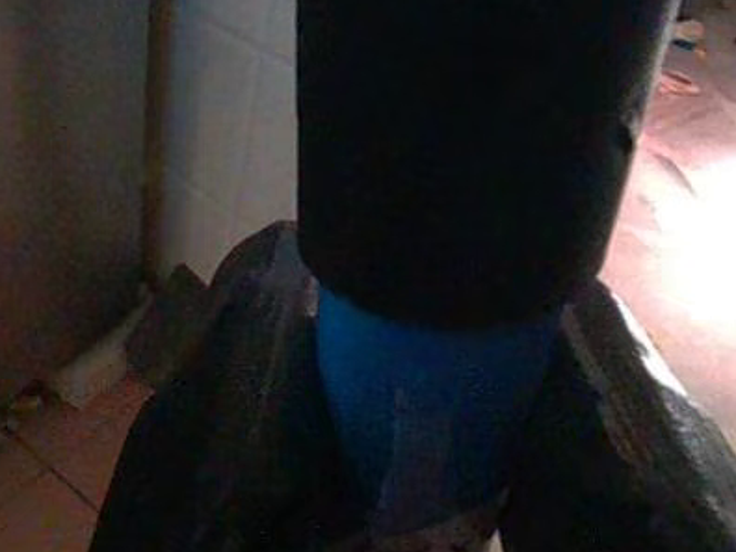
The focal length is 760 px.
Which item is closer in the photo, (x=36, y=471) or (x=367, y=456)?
(x=367, y=456)

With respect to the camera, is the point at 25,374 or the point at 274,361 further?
the point at 25,374

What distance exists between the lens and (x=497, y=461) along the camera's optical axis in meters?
0.073

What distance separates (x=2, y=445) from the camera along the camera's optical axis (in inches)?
37.07

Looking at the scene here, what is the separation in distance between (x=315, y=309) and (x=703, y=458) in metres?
0.035

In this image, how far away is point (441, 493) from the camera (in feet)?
0.238

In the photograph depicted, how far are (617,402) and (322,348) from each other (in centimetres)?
2.5

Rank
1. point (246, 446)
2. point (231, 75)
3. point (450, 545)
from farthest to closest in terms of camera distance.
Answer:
point (231, 75) → point (450, 545) → point (246, 446)

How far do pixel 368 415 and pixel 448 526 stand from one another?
19 mm

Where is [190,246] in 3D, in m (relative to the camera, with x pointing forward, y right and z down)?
(1.071, -0.252, -0.044)

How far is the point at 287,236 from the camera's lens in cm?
8.4

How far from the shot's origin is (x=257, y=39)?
83.6cm

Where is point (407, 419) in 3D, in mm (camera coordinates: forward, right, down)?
(66, 3, 12)

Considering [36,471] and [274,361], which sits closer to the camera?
[274,361]

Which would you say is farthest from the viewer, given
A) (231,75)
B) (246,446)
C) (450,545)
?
(231,75)

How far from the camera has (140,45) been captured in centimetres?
78.9

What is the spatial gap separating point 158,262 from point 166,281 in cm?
3.3

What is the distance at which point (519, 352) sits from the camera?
0.064 meters

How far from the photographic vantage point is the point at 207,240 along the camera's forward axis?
1043 millimetres

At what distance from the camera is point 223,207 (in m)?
0.993

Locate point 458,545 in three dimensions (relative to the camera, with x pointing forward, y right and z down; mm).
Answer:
(82, 9, 28)
